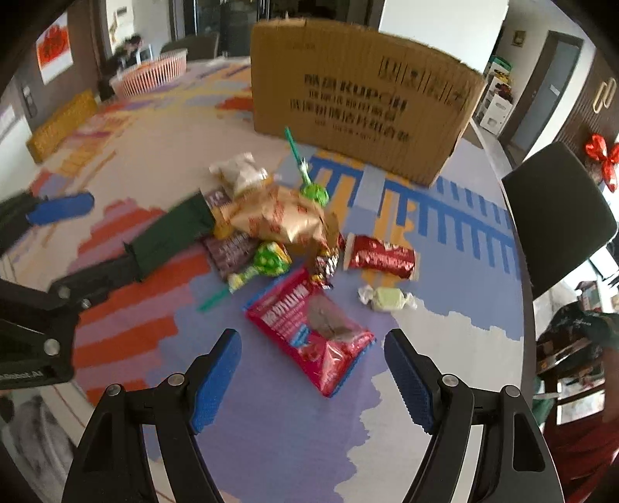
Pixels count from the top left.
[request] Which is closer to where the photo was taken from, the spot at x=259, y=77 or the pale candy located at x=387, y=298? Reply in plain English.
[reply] The pale candy located at x=387, y=298, it seems.
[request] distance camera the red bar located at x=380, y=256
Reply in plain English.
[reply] Approximately 175 mm.
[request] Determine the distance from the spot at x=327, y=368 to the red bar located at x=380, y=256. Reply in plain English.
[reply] About 90 mm, straight-line.
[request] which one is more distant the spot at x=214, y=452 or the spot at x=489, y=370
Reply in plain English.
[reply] The spot at x=489, y=370 is deeper.
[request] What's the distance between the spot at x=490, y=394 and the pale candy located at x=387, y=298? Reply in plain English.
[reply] The distance is about 110 mm.
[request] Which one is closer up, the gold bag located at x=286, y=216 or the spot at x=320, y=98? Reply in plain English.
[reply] The gold bag located at x=286, y=216.
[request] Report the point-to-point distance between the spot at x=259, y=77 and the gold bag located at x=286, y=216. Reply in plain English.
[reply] approx 179 mm
